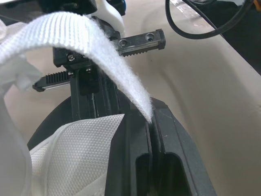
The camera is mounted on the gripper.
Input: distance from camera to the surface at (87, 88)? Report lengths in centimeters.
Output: Approximately 11.9 centimeters
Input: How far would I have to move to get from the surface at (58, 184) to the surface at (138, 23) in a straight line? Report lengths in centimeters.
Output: Approximately 24.6 centimeters
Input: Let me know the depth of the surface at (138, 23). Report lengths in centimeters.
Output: Approximately 26.0 centimeters
